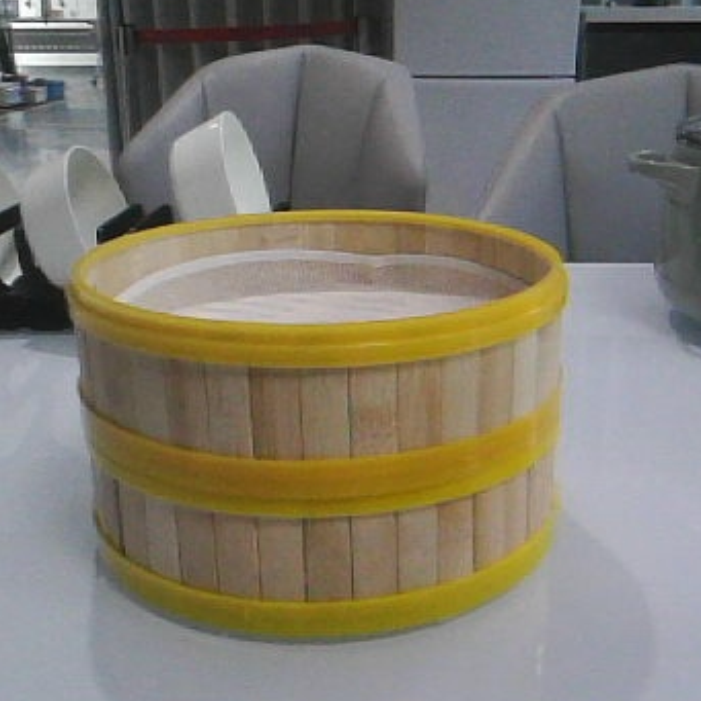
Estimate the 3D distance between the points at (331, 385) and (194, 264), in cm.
20.0
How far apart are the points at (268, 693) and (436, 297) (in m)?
0.245
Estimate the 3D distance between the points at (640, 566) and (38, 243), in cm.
50.8
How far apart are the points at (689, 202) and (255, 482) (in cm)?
45.9
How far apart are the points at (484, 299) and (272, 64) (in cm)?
122.1
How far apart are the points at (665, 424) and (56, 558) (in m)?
0.353
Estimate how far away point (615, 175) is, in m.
1.084
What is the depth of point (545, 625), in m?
0.415
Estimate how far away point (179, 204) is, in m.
0.732
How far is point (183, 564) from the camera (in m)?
0.403
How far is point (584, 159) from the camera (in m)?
1.087
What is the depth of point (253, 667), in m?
0.392
